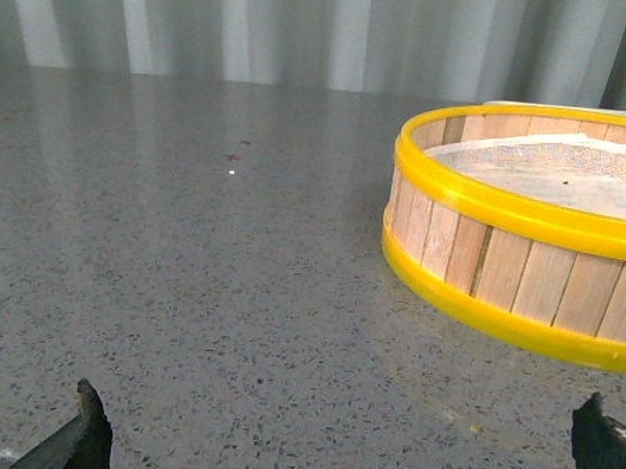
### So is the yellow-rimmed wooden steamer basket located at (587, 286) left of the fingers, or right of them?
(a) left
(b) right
b

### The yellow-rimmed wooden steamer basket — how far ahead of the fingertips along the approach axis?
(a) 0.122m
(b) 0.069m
a

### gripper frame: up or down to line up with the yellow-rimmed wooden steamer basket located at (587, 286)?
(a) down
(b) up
a

